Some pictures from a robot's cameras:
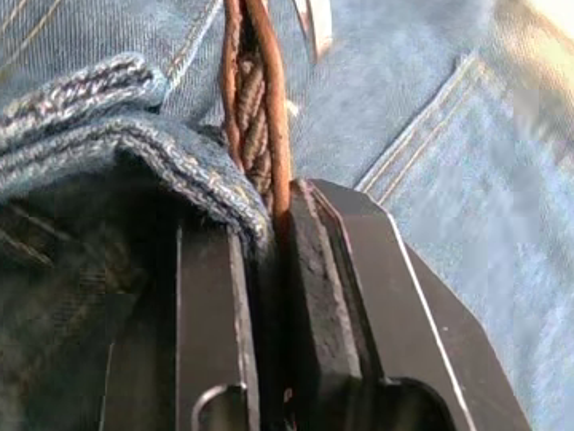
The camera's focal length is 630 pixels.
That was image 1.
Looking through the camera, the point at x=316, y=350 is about 6.3 centimeters away.
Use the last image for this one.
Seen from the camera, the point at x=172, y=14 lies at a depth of 17.1 centimeters.
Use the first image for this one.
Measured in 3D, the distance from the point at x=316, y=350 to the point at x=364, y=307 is 0.7 centimeters.
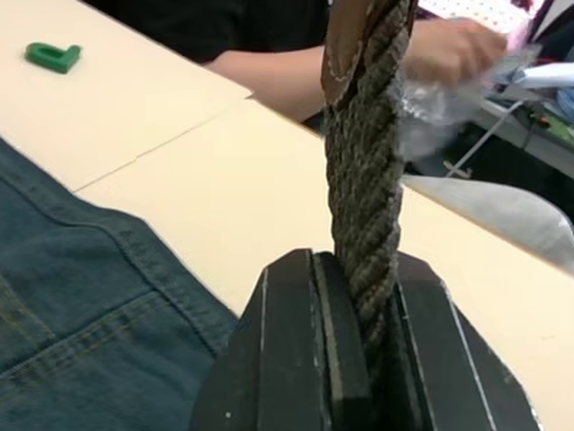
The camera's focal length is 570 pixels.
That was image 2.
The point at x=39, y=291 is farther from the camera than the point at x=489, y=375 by 18.8 centimeters.
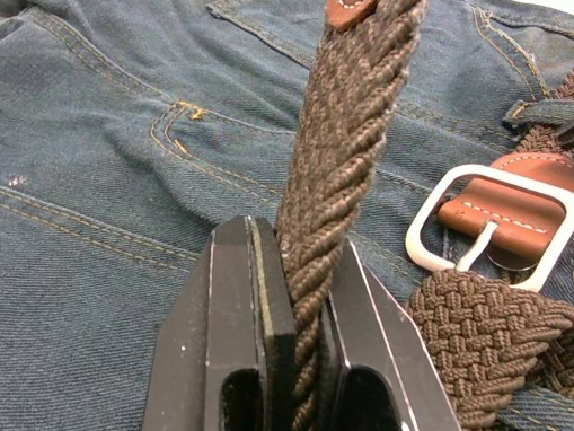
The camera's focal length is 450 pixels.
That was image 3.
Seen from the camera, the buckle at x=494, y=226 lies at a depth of 13.5 centimeters.
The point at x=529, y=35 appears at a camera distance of 26.0 centimeters.
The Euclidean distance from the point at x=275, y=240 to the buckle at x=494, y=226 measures 8.8 centimeters.
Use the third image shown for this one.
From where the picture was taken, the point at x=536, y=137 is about 17.5 centimeters away.
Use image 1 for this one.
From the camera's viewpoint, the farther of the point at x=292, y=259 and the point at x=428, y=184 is the point at x=428, y=184.
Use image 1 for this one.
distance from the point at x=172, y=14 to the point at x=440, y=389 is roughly 14.0 centimeters
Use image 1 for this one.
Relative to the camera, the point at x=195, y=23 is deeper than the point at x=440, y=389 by 11.3 centimeters.
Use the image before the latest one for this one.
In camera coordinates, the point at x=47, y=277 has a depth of 25.7 centimeters.
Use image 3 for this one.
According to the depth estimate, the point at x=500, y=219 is 13.7 centimeters from the camera.
